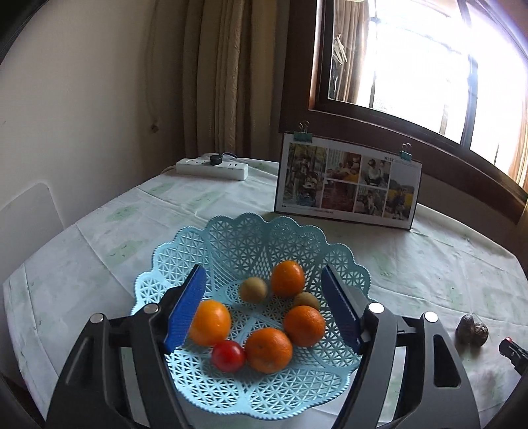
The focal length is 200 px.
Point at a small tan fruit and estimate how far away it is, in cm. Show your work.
Location: (251, 291)
Edges: (238, 290), (267, 290)
Size in pixels = 267 - 238 = 29 px
Real size ≈ 2.9 cm
Distance = focal length × real size / size in pixels = 200 × 2.9 / 29 = 20.0 cm
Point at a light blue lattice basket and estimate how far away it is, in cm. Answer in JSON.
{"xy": [237, 249], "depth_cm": 24.4}
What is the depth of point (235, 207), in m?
0.37
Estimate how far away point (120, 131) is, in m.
0.54
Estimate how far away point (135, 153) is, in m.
0.64
